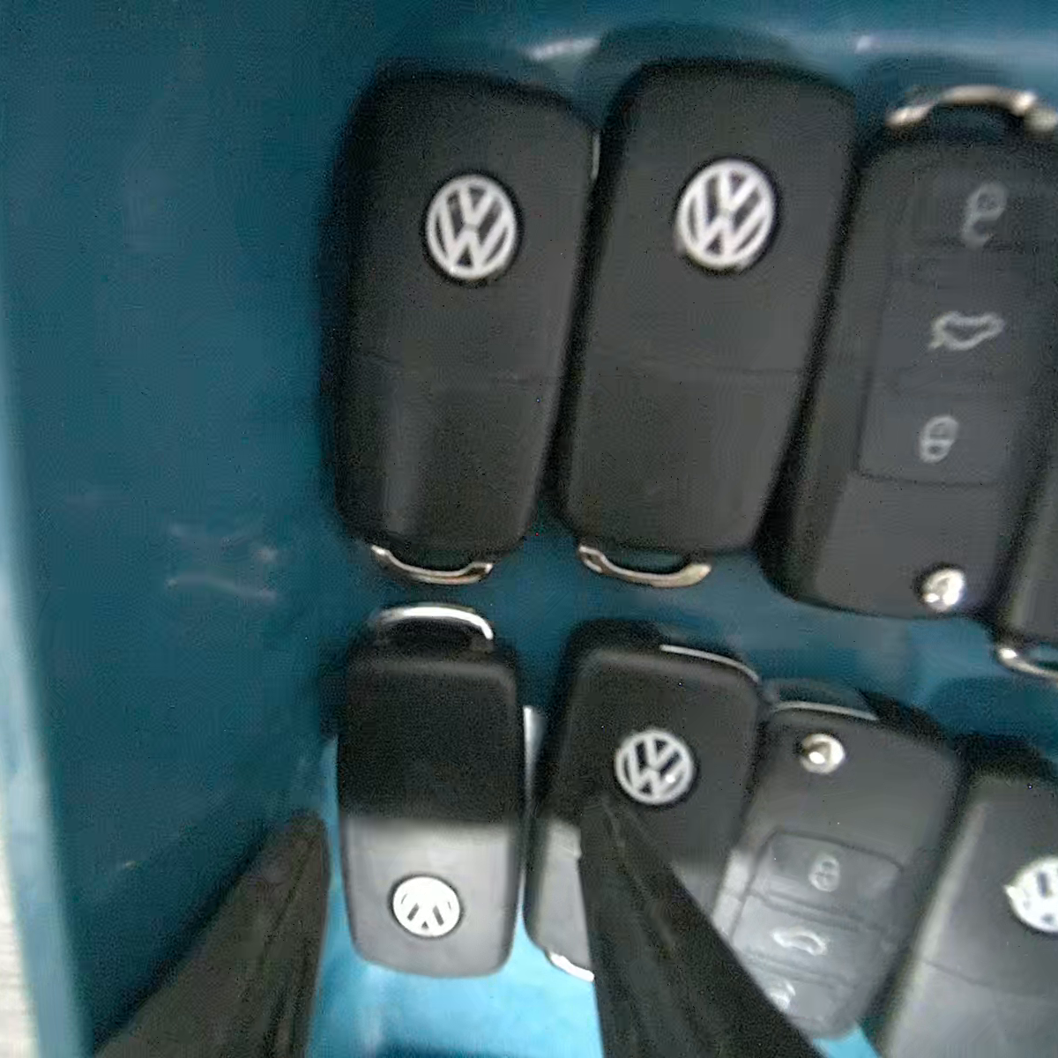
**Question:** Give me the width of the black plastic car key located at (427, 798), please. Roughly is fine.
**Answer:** Roughly 3cm.

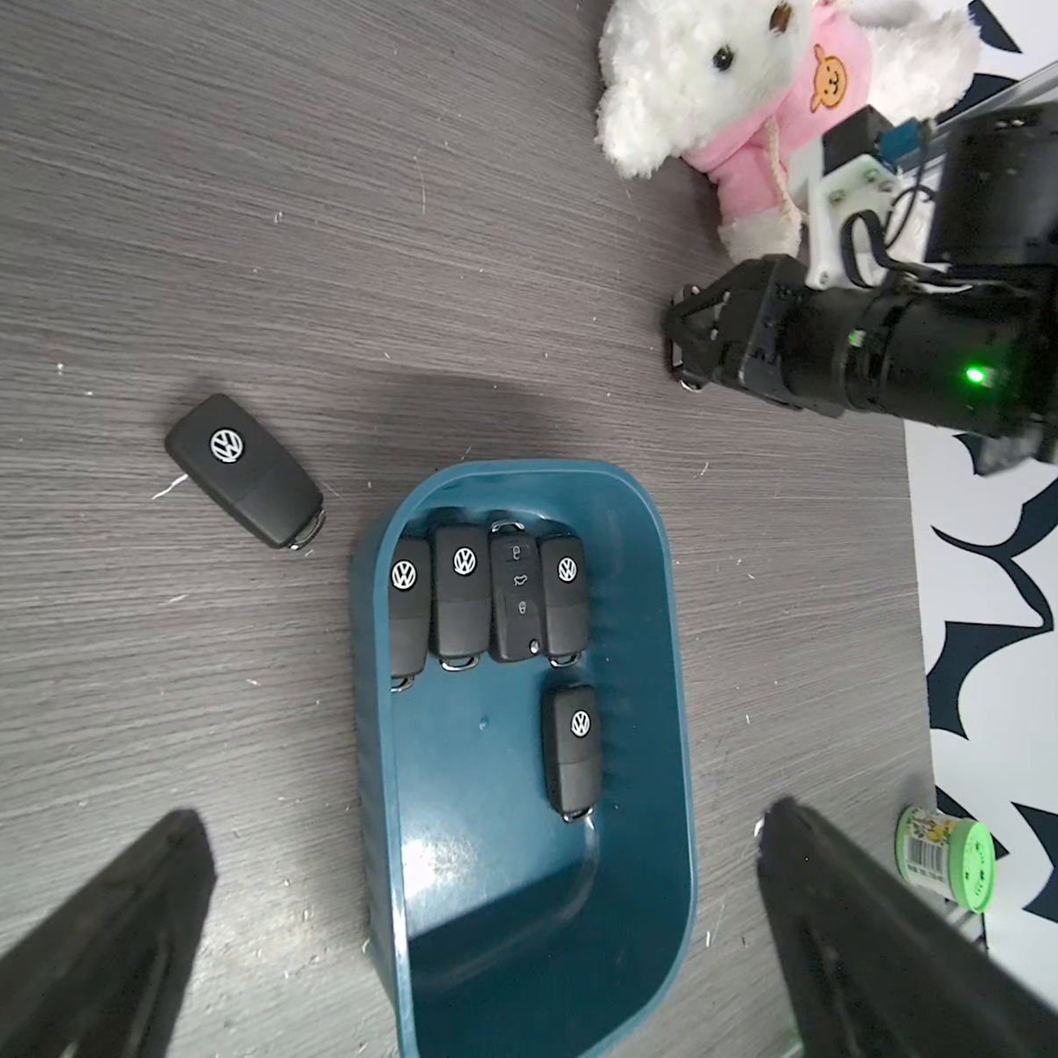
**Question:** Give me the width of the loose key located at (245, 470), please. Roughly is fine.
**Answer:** Roughly 4cm.

